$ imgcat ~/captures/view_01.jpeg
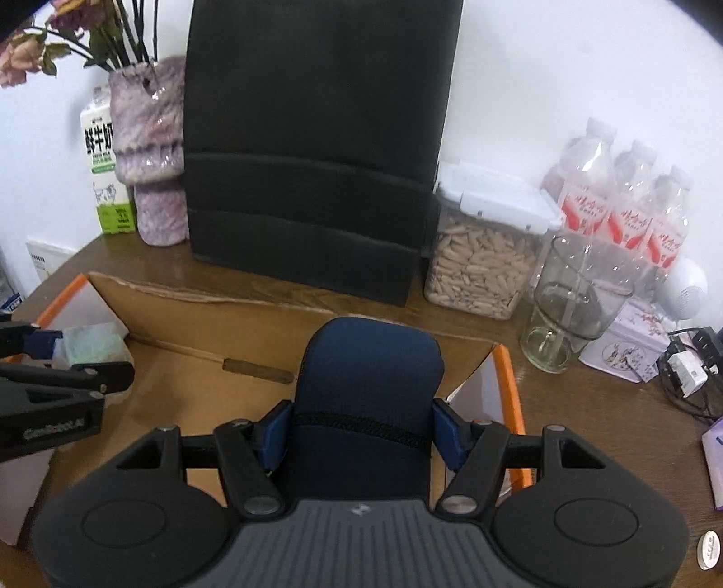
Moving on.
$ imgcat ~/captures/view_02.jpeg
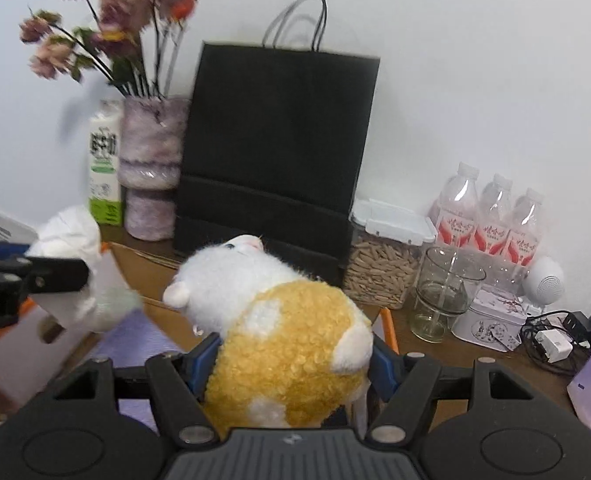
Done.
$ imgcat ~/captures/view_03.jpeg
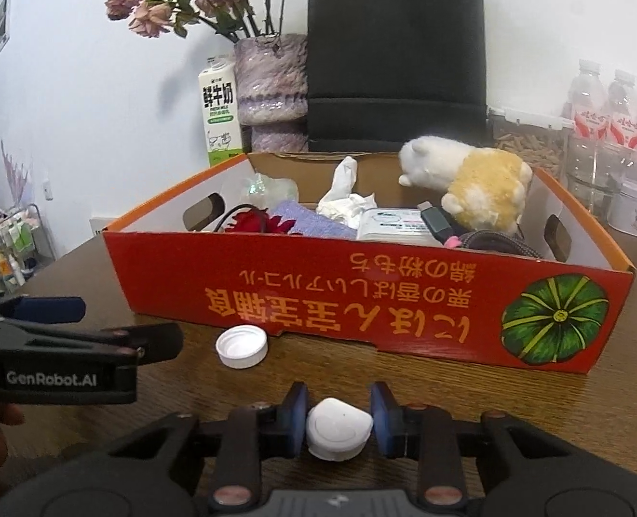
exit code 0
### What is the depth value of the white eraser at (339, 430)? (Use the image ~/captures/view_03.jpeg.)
I'd estimate 11.0cm.

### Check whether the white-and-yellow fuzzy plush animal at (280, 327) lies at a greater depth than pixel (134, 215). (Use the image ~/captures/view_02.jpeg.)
no

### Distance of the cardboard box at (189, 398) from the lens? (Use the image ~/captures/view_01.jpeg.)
Maybe 22.6cm.

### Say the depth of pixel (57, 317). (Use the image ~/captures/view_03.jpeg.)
Pixel (57, 317) sits about 20.0cm away.

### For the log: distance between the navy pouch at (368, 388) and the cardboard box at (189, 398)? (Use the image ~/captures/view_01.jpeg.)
My estimate is 16.7cm.

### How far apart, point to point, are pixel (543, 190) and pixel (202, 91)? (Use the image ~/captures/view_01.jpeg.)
Roughly 36.7cm.

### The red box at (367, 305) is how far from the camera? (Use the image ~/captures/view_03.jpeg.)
Depth: 18.2cm.

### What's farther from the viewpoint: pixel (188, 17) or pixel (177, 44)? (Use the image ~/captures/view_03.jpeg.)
Pixel (177, 44) is more distant.

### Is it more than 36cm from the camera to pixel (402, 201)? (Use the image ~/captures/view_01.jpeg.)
no

